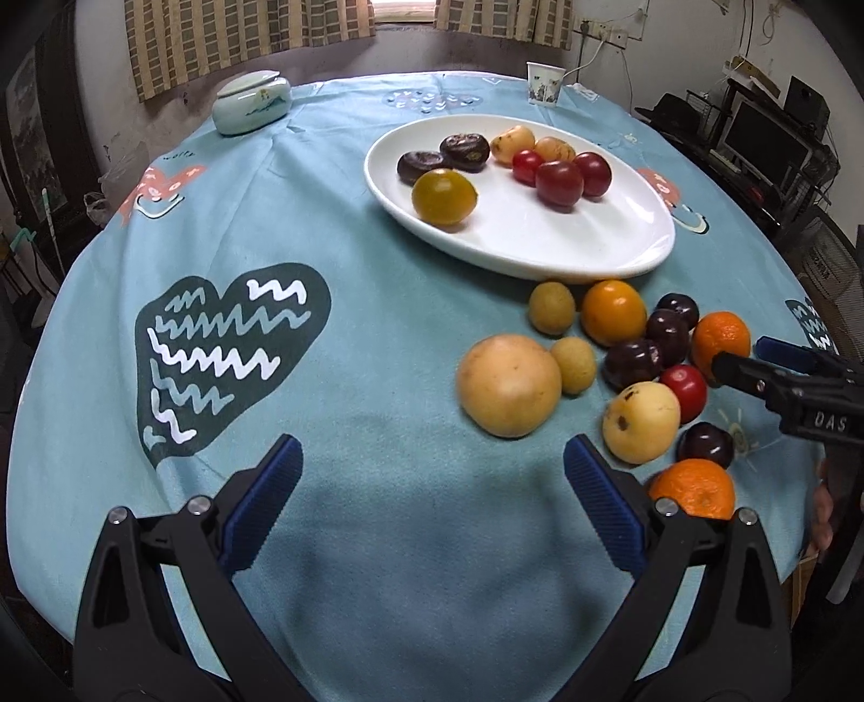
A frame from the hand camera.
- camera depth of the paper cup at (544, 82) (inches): 16.5
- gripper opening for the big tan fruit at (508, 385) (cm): 4.4
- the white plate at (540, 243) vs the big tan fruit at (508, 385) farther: white plate
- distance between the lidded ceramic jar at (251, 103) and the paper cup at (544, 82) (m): 0.477
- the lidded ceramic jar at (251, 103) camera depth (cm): 33.8
